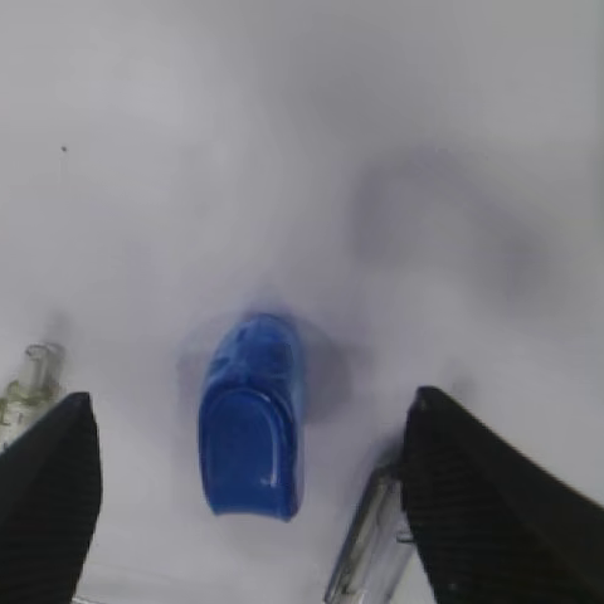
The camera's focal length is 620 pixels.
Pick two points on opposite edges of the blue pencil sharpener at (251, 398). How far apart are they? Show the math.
True size ~ 4.2 cm
Endpoints: (248, 514), (254, 314)
Apparent size = sqrt((254 - 248)**2 + (514 - 314)**2) = 200 px
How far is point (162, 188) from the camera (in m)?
0.139
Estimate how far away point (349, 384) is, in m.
0.145
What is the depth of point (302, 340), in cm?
14.4
